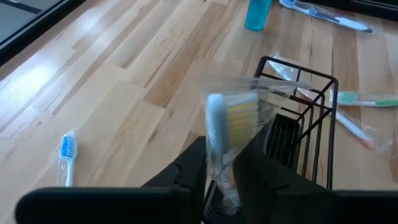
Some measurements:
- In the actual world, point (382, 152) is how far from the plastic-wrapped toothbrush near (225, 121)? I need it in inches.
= 11.4
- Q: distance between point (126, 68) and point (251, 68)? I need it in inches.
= 8.0
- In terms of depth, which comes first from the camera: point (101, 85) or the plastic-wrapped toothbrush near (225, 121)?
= plastic-wrapped toothbrush near (225, 121)
